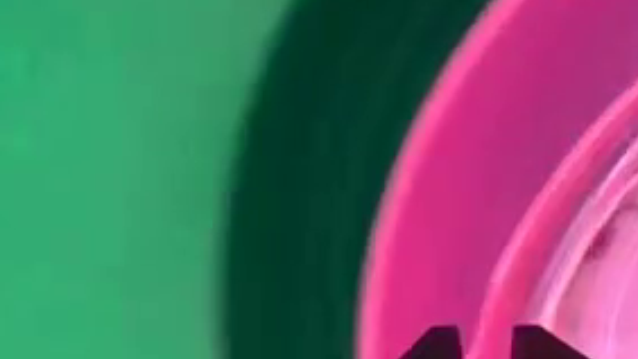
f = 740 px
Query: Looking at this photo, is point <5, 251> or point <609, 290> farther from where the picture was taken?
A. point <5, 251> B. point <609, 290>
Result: A.
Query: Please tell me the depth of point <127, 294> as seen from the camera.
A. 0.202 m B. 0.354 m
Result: A.
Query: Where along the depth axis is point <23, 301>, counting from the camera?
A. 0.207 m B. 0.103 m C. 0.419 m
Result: A.
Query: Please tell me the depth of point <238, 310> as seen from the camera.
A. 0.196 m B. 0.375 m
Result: A.
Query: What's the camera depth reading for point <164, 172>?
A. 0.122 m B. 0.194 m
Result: B.
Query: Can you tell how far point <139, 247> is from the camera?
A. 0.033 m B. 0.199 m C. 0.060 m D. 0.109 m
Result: B.
